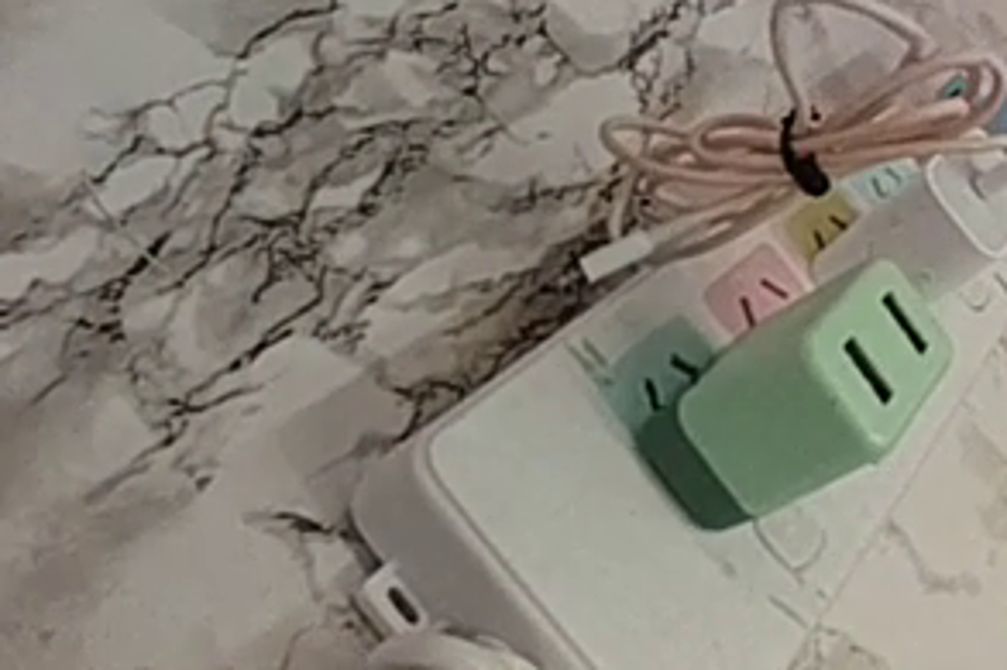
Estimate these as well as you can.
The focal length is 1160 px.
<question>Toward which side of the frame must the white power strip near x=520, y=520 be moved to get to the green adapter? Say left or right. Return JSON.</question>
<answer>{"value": "right"}</answer>
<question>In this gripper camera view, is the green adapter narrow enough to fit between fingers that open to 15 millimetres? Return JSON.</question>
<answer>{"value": false}</answer>
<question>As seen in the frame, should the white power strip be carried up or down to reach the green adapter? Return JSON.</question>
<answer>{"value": "up"}</answer>
